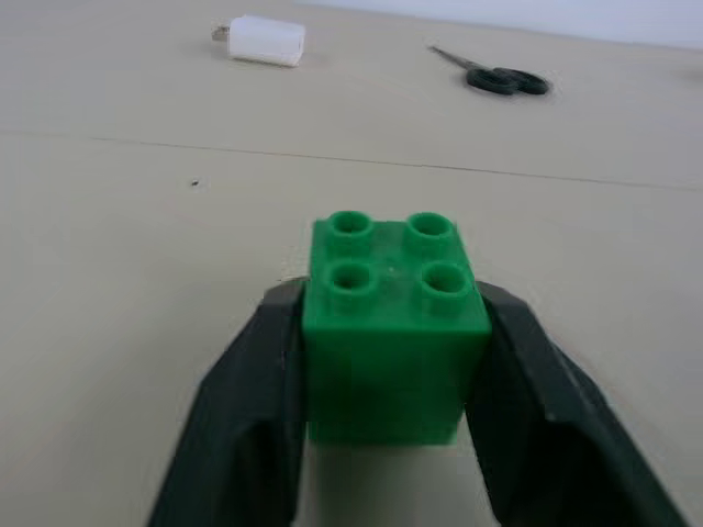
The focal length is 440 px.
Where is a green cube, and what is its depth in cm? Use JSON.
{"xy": [393, 318], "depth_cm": 7.2}
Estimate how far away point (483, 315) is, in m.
0.07
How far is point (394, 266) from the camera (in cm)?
8.3
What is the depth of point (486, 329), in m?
0.07
